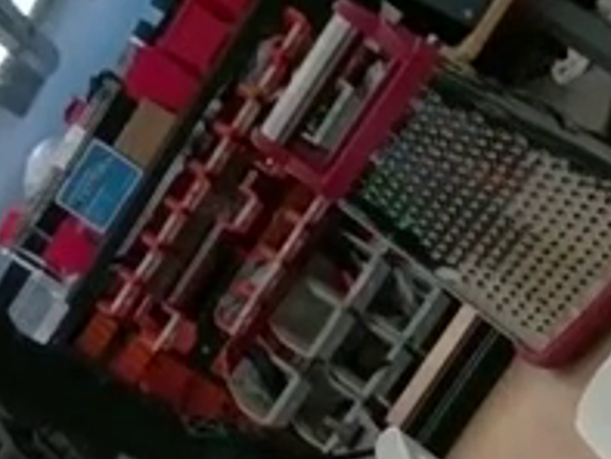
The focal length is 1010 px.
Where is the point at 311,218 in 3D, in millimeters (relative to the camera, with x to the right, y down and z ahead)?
(4, -21, 2385)

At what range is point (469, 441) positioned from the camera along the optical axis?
76.4cm

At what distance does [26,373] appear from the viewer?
698mm

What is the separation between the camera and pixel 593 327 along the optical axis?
0.674 meters

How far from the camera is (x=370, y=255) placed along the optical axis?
96.24 inches

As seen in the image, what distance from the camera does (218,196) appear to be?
2.385 m

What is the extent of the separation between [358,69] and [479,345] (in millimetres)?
258

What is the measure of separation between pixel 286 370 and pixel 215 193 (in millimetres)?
449

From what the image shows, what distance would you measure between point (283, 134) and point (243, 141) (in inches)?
67.75

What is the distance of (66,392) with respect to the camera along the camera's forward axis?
0.724 meters

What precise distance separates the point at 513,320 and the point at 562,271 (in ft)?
0.145

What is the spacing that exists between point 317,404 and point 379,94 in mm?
1828

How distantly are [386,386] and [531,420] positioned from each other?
1.720m

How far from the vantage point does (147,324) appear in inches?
95.89

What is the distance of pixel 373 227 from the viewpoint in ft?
2.248

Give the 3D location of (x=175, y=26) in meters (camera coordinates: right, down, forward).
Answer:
(-0.310, -0.468, 2.377)

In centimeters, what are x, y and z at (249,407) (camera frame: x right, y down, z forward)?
(-14.0, 43.7, 245.2)

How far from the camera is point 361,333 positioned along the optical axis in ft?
8.014

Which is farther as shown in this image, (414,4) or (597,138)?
(414,4)
